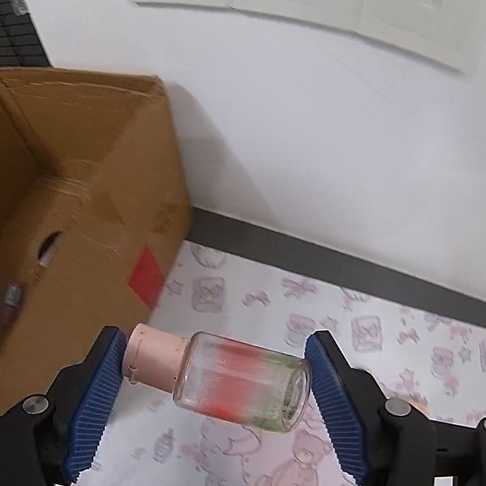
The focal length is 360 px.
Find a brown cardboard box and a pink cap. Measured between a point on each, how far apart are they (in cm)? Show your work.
Brown cardboard box: pixel (32, 154), depth ≈ 48.3 cm
Pink cap: pixel (152, 359), depth ≈ 10.7 cm
Difference across the image ≈ 30.6 cm
Depth difference = 48.3 − 10.7 = 37.6 cm
Straight-line distance = √(difference across the image² + depth difference²) = √(30.6² + 37.6²) = 48.5 cm
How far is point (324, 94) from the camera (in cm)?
25.3
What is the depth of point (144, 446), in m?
0.343
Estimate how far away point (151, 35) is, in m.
0.261
